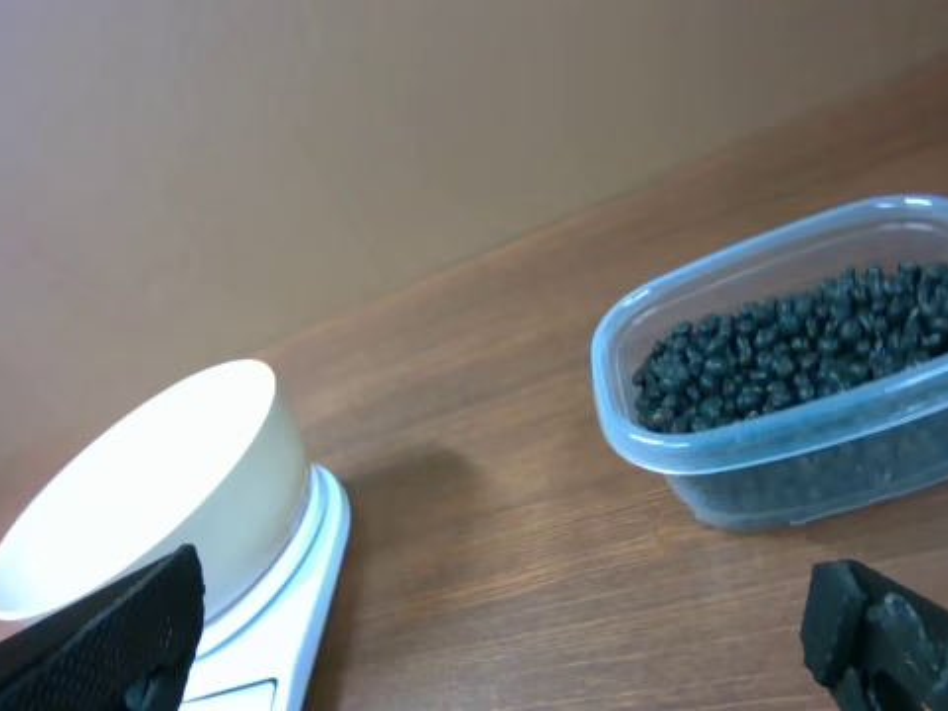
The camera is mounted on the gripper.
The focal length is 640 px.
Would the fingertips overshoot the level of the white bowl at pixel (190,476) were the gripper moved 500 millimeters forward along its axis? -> yes
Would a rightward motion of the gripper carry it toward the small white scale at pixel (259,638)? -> no
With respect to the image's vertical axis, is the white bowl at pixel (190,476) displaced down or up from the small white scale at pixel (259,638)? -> up
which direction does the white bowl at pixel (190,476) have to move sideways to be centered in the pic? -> right
